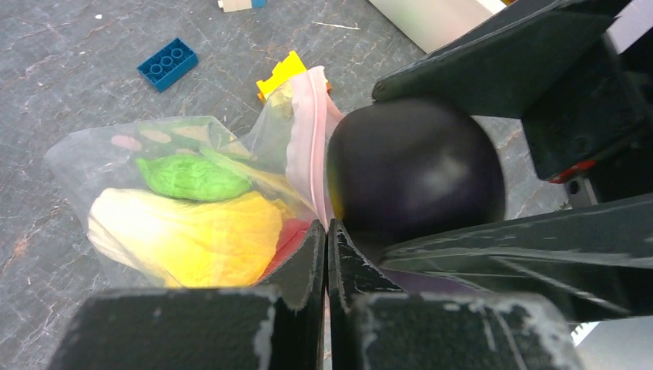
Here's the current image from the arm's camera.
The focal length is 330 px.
the spot at pixel <576, 288> camera range	4.3 inches
the spot at pixel <11, 237> observed depth	13.6 inches
range to the spot at pixel <624, 132>	4.7 inches
